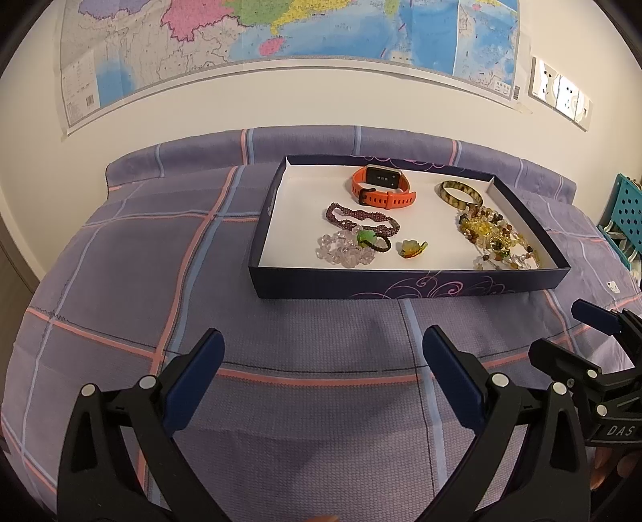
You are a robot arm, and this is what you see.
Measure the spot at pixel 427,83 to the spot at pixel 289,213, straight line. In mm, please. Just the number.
302
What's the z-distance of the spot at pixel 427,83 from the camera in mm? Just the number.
283
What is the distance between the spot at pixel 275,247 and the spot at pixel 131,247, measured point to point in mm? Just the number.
155
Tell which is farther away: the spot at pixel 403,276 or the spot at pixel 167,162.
spot at pixel 167,162
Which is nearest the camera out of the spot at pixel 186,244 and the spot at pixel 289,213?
spot at pixel 186,244
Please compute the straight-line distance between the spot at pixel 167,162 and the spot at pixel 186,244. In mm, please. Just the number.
243
